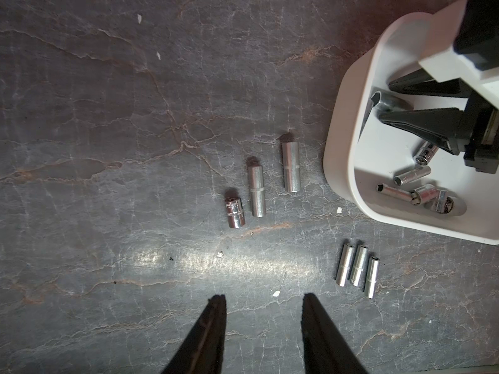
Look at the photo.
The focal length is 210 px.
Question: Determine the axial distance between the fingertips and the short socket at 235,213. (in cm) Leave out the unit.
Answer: 11

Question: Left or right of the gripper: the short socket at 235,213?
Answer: left

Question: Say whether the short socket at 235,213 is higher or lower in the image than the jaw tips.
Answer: higher

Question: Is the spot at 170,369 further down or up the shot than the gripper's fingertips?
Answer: down

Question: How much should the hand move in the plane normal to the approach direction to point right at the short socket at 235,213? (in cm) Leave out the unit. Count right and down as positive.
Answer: [-3, 3]

